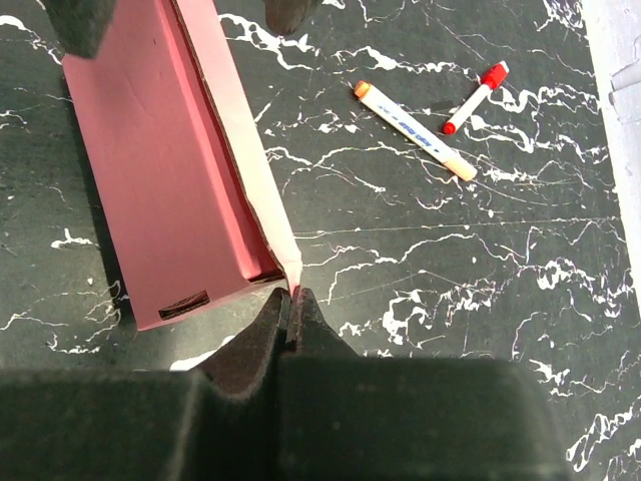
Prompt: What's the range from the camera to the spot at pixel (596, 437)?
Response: 41.4 cm

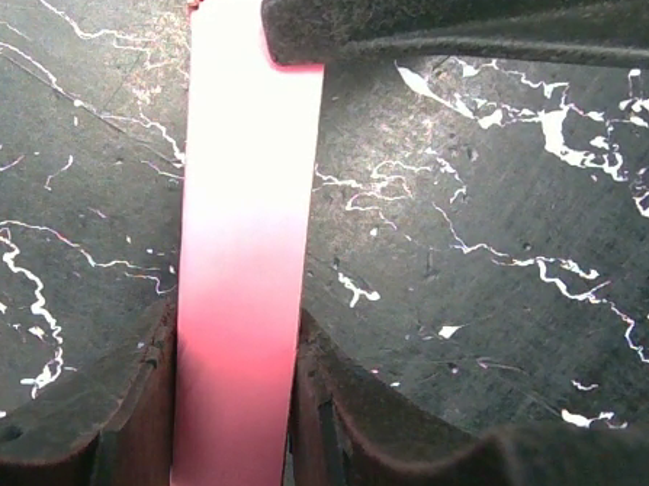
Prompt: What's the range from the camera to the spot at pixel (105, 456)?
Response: 6.3 cm

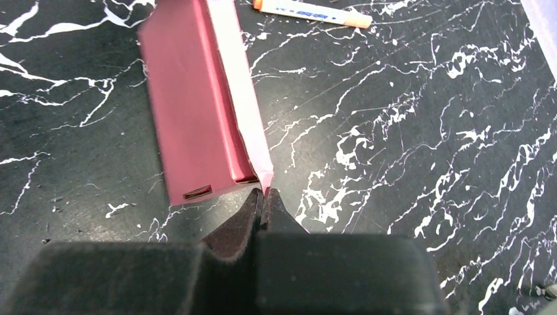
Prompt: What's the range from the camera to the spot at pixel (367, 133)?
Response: 28.5 cm

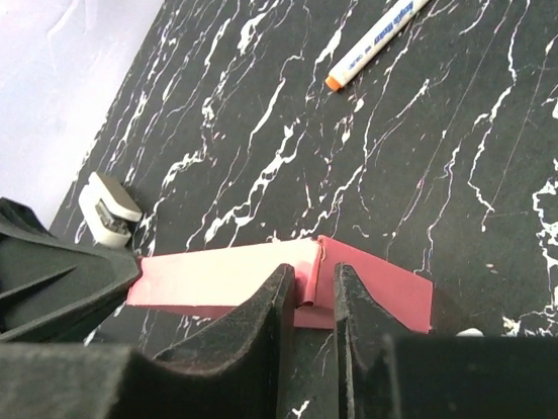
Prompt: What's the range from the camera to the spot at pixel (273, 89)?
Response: 35.1 cm

